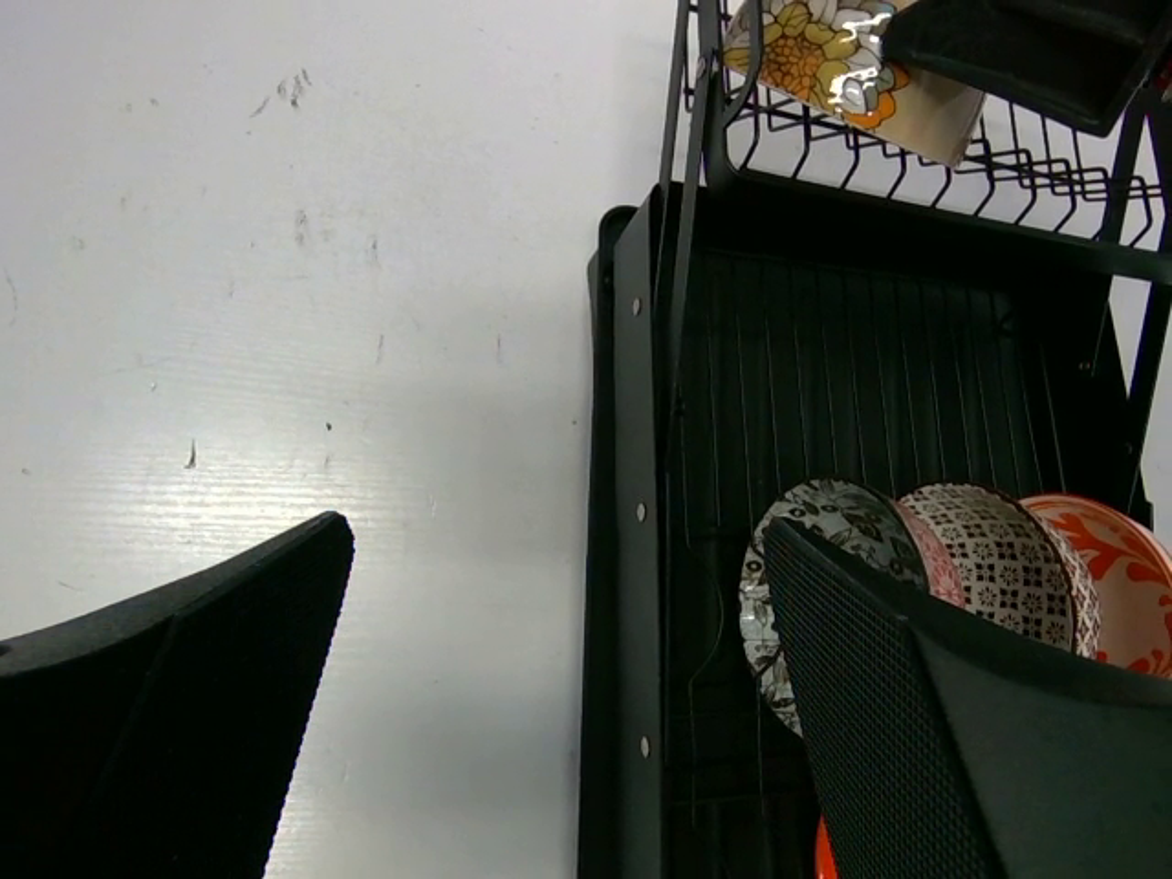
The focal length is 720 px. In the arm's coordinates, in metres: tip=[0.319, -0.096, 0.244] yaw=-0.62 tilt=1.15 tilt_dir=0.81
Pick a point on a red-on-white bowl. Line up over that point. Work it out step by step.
Red-on-white bowl: pixel (1128, 566)
Where the gripper would land: (440, 586)
Offset right in the image ≈ 0.330 m
Offset up in the image ≈ 0.012 m
Image right, in the arm's axes = (cos(yaw), sin(yaw)) = (cos(-0.62), sin(-0.62)) = (0.814, -0.581)
Image up, in the arm's axes = (-sin(yaw), cos(yaw)) = (0.581, 0.814)
Move = offset right × image right + offset up × image up = 0.330 × (0.814, -0.581) + 0.012 × (0.581, 0.814) = (0.276, -0.182) m
Goal = tip + move = (0.319, -0.096) + (0.276, -0.182) = (0.595, -0.278) m
Length of the move = √(0.276² + (-0.182)²) = 0.331 m
Lined up before the move (within 0.02 m)? 0.331 ≥ 0.02, so no
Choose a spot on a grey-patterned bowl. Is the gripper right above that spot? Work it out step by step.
Grey-patterned bowl: pixel (848, 513)
Where the gripper would land: (440, 586)
Offset right in the image ≈ 0.179 m
Offset up in the image ≈ 0.035 m
Image right, in the arm's axes = (cos(yaw), sin(yaw)) = (cos(-0.62), sin(-0.62)) = (0.814, -0.581)
Image up, in the arm's axes = (-sin(yaw), cos(yaw)) = (0.581, 0.814)
Move = offset right × image right + offset up × image up = 0.179 × (0.814, -0.581) + 0.035 × (0.581, 0.814) = (0.166, -0.076) m
Goal = tip + move = (0.319, -0.096) + (0.166, -0.076) = (0.485, -0.172) m
Length of the move = √(0.166² + (-0.076)²) = 0.183 m
Lined up (within 0.02 m)? 0.183 ≥ 0.02, so no
